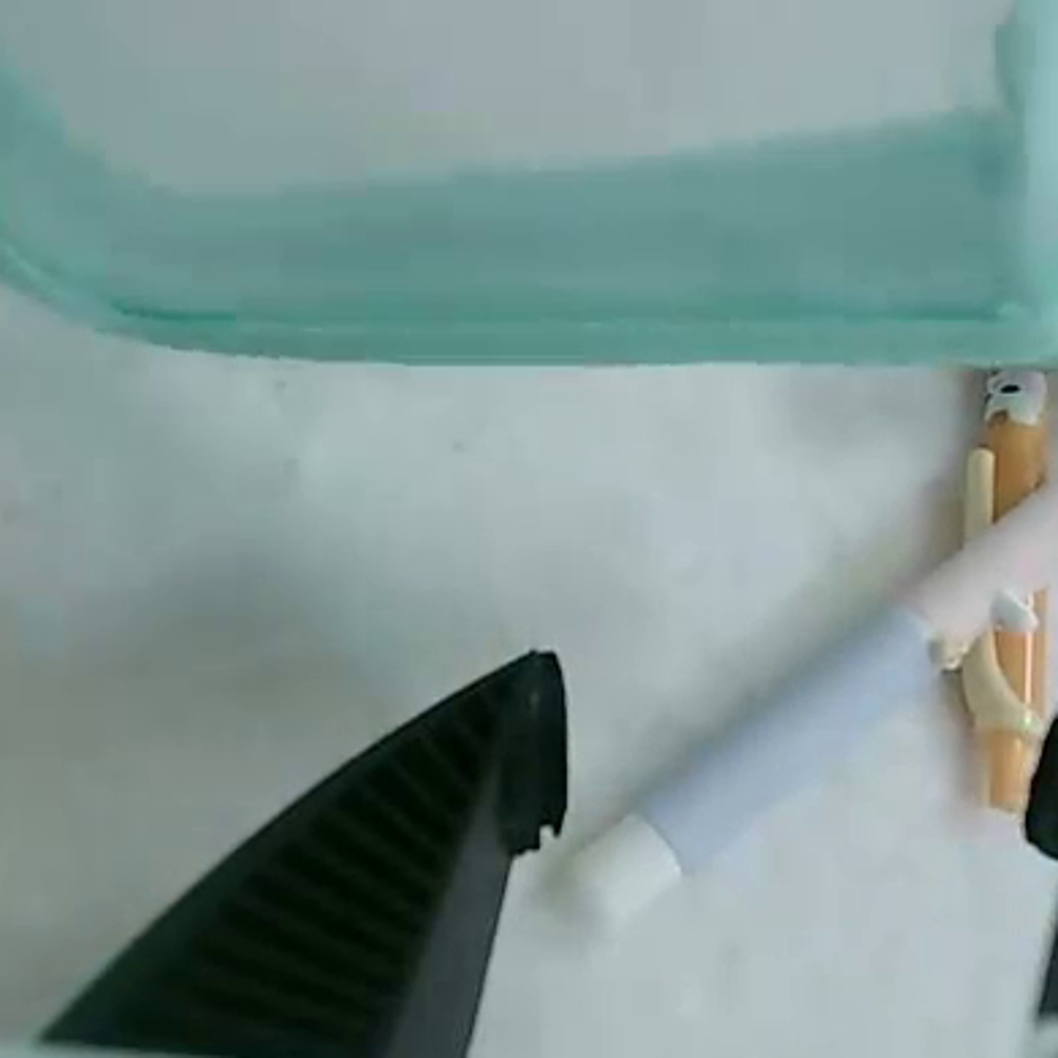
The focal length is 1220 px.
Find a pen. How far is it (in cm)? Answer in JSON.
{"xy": [779, 750], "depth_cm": 18.0}
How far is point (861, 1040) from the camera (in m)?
0.175
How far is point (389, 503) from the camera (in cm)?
18.5
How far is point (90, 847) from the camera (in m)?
0.157
